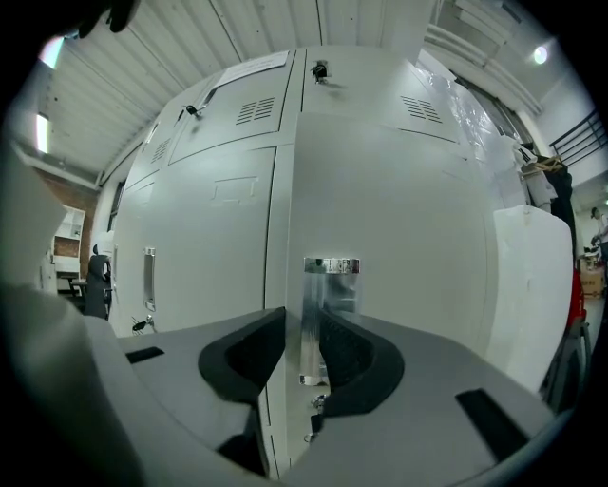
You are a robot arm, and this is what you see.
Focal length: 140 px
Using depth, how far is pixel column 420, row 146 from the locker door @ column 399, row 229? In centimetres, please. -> 12.8
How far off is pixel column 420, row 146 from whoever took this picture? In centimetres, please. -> 14.0
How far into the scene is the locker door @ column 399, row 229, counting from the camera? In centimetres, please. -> 13.3
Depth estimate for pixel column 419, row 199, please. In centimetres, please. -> 13.2
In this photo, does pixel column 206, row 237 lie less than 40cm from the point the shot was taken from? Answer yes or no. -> yes
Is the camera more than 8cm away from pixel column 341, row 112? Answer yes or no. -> yes
